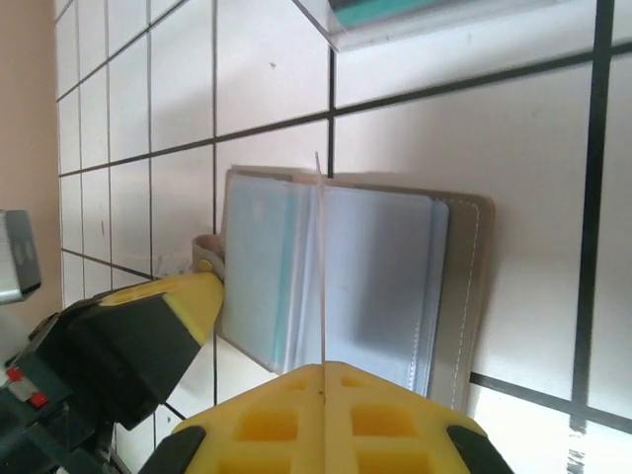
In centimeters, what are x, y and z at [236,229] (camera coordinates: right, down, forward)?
(-4.4, -0.6, 21.5)

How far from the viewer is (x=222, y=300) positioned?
228mm

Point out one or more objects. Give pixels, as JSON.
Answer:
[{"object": "clear sleeve leaf", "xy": [318, 257]}]

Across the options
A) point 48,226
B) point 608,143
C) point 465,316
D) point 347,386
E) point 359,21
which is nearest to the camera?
point 347,386

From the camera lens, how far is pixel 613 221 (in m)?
0.104

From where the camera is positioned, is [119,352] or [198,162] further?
[198,162]

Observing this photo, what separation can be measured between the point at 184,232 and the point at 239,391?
116 millimetres

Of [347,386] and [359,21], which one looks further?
[359,21]

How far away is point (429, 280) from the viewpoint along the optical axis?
0.134 meters

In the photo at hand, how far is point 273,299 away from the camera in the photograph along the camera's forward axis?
19.3 centimetres

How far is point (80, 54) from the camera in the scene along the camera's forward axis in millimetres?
438

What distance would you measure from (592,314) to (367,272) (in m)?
0.073

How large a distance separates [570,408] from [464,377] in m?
0.030

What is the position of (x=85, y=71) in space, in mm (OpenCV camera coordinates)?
(-256, -188, 428)

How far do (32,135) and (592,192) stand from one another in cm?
66.8

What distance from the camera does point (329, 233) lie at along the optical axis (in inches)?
6.55

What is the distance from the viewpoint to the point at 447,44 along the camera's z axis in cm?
13.5

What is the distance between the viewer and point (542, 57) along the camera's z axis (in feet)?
0.375
